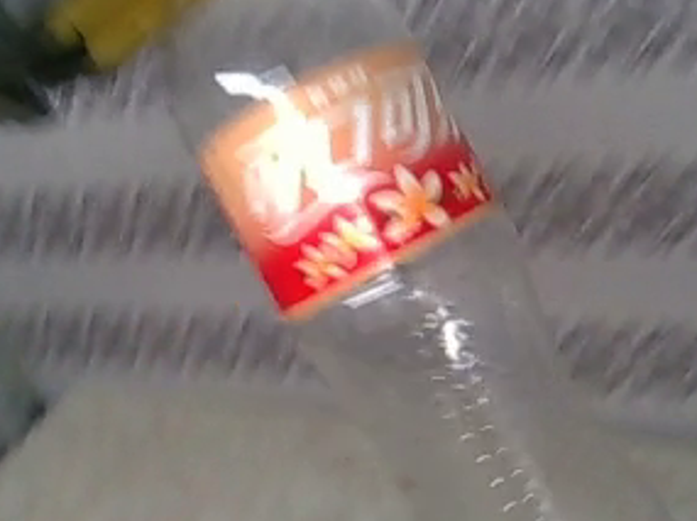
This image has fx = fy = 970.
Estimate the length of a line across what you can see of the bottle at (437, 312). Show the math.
Real size ≈ 5.6 cm
Edges: (320, 375), (525, 265)
Size in pixels = √((525 − 320)² + (375 − 265)²) = 233 px
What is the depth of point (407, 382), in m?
0.225
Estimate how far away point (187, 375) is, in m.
0.941
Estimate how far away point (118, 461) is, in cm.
90.3
